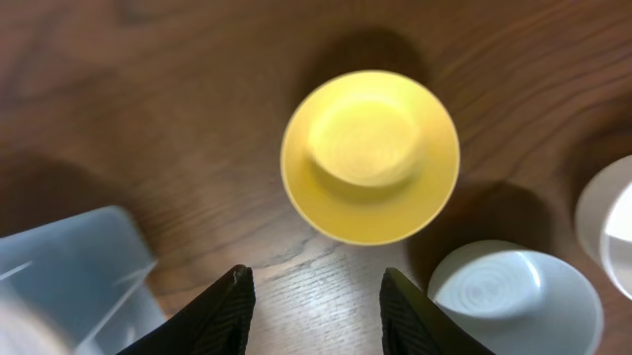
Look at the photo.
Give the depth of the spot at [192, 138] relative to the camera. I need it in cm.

27.2 cm

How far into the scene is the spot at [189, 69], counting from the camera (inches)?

10.2 in

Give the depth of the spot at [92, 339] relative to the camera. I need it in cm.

20.5 cm

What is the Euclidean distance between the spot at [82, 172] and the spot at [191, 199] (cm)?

10.4 cm

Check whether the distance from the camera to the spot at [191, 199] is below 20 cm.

no

